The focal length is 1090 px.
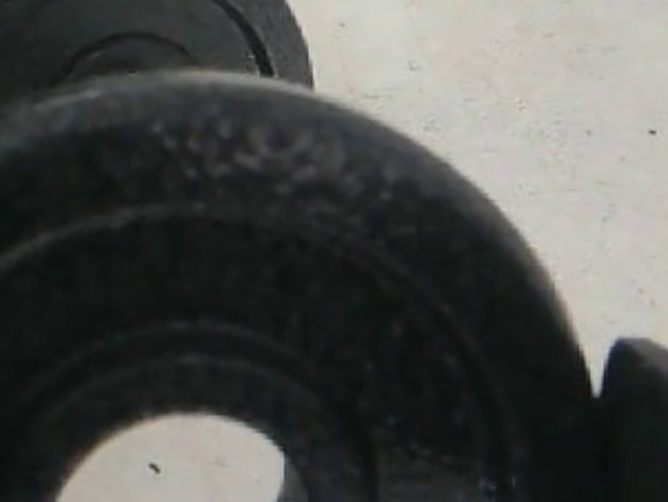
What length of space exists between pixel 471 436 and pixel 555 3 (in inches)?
12.38

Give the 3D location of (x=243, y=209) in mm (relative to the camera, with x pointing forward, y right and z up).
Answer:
(103, -8, 4)

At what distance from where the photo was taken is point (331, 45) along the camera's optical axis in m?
0.410

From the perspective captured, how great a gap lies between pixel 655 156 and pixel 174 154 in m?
0.288

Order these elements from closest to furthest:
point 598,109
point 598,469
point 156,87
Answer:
point 156,87 < point 598,469 < point 598,109

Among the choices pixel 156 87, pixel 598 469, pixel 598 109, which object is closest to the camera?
pixel 156 87

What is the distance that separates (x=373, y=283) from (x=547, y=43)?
0.999 feet

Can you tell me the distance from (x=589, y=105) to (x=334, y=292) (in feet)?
0.942

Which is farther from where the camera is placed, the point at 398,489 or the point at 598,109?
the point at 598,109

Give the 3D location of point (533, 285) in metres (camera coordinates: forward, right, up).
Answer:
(0.113, 0.019, -0.003)

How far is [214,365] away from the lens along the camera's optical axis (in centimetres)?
10.8

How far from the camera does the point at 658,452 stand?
0.362ft

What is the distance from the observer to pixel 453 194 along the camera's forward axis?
0.108 m

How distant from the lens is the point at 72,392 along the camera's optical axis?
0.346 ft

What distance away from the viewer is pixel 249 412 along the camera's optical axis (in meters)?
0.110

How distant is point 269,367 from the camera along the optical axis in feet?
0.358

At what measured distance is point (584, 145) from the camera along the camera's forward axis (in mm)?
369

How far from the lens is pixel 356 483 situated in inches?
4.56

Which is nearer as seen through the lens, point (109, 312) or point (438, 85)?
point (109, 312)

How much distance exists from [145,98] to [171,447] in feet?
0.818

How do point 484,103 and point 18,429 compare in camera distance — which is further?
point 484,103

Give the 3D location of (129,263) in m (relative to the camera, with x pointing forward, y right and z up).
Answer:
(0.103, -0.019, -0.001)
